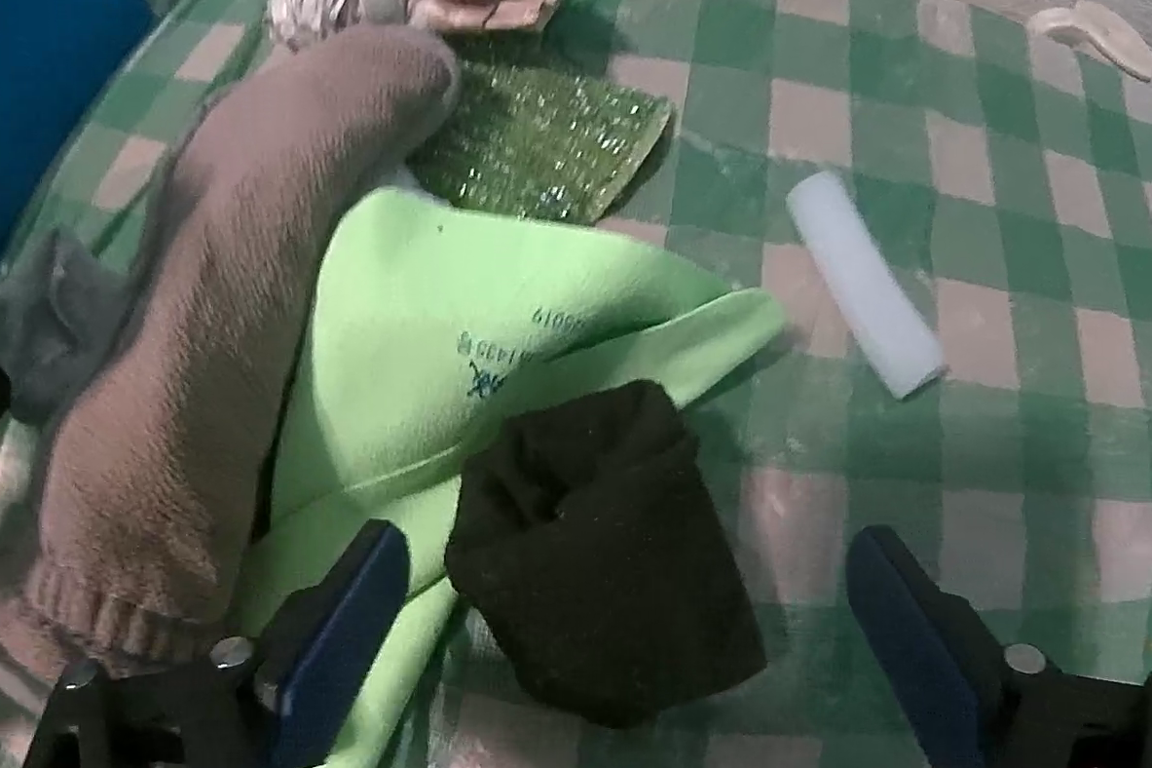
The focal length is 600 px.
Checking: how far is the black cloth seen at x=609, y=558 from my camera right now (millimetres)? 100 millimetres
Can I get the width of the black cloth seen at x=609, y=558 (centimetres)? 4.9 centimetres
